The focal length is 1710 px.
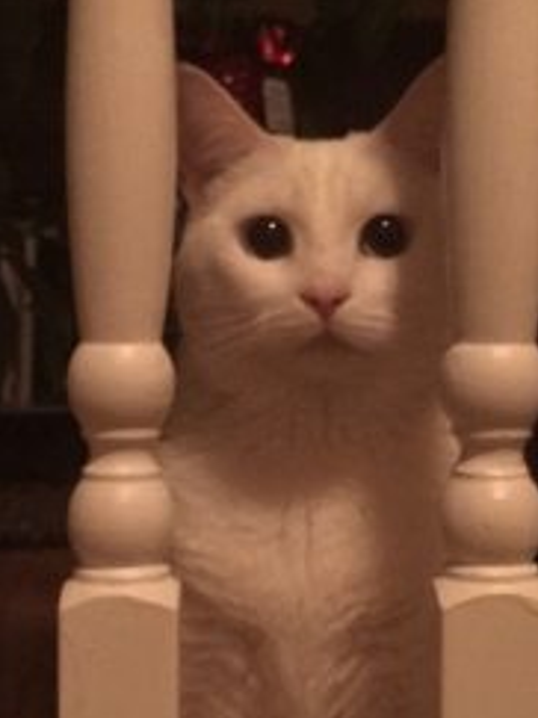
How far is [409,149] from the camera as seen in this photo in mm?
816

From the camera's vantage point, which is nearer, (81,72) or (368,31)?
(81,72)

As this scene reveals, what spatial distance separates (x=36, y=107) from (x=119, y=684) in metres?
0.69

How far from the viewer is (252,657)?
2.58 feet

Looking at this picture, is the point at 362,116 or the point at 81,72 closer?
the point at 81,72

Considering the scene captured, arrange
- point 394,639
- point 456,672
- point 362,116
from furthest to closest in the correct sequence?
1. point 362,116
2. point 394,639
3. point 456,672

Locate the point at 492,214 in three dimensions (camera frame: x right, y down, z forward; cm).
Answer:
(8, -5, 61)

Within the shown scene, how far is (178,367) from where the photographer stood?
88 cm

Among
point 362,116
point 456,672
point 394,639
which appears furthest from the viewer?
point 362,116

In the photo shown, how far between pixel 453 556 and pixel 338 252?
0.20m

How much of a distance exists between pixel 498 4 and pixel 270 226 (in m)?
0.22

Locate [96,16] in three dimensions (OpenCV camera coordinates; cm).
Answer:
(-6, -12, 62)

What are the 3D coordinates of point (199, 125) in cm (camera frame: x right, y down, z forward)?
(-3, -11, 83)

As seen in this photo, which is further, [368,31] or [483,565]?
[368,31]

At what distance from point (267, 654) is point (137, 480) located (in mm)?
180

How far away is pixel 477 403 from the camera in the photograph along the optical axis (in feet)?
2.04

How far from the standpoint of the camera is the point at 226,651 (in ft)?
2.58

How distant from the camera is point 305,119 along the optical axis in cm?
137

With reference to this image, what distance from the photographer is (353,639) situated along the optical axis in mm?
773

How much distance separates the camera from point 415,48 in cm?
145

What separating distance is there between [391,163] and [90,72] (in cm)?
22

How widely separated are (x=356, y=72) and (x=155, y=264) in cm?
66

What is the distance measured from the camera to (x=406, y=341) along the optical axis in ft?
2.60
